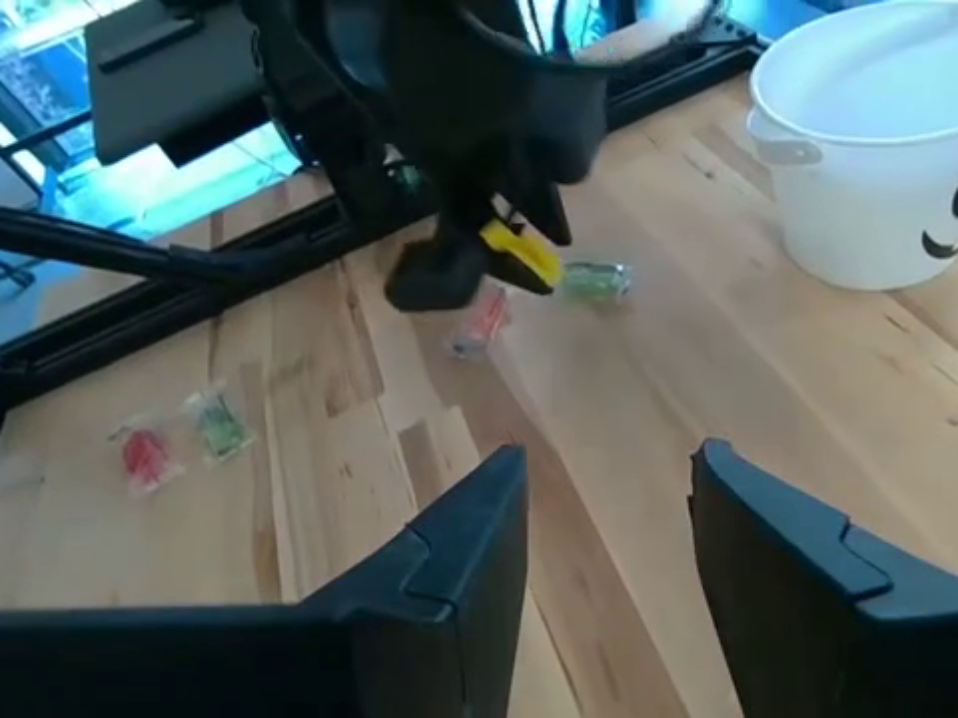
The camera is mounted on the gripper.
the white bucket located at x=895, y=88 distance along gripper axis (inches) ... 14
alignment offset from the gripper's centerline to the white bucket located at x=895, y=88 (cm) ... 20 right; 7 up
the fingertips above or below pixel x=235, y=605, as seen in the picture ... above
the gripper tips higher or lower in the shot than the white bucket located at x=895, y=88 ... lower
